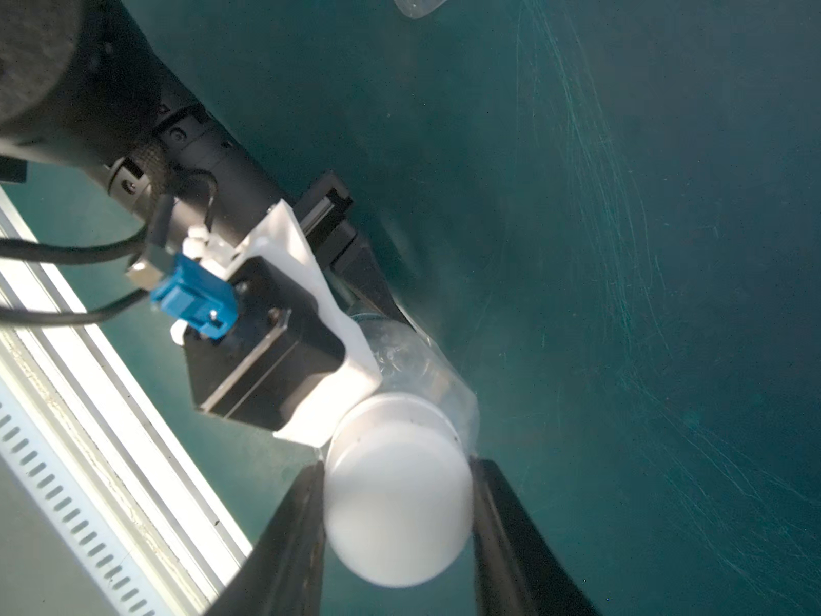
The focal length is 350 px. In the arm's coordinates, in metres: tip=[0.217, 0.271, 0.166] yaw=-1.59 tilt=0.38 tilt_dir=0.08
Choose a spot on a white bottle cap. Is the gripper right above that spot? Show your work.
White bottle cap: pixel (399, 512)
Going straight down, the gripper lands at: (387, 486)
Offset right in the image ≈ 0.004 m
Offset up in the image ≈ -0.001 m
Image right, in the arm's axes = (cos(yaw), sin(yaw)) = (cos(-1.59), sin(-1.59)) = (-0.019, -1.000)
Image up, in the arm's axes = (-sin(yaw), cos(yaw)) = (1.000, -0.019)
Move = offset right × image right + offset up × image up = 0.004 × (-0.019, -1.000) + (-0.001) × (1.000, -0.019) = (-0.001, -0.004) m
Target = tip + move = (0.217, 0.271) + (-0.001, -0.004) = (0.216, 0.267) m
Distance to move = √((-0.001)² + (-0.004)²) = 0.004 m
Lined up (within 0.02 m)? 0.004 < 0.02, so yes
